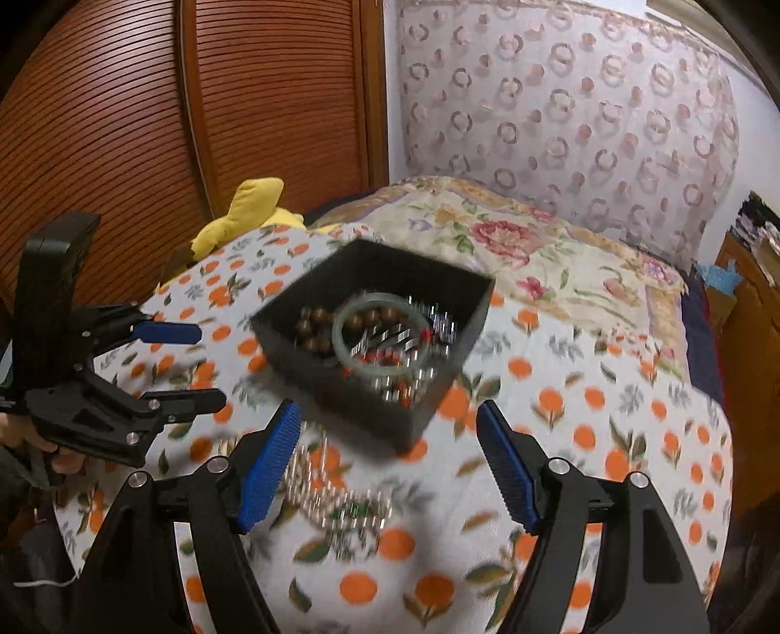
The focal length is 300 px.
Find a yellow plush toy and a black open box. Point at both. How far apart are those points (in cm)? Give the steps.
Yellow plush toy: at (243, 209), depth ≈ 53.0 cm
Black open box: at (341, 381), depth ≈ 15.7 cm
Gap across the image ≈ 38.4 cm
Depth gap = 53.0 - 15.7 = 37.3 cm
Total distance = sqrt(gap across the image^2 + depth gap^2) = sqrt(38.4^2 + 37.3^2) = 53.5 cm
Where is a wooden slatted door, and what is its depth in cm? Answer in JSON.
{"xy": [170, 121], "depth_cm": 49.8}
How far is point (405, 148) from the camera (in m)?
1.98
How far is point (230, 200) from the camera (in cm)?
75.6
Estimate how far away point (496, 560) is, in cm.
12.5
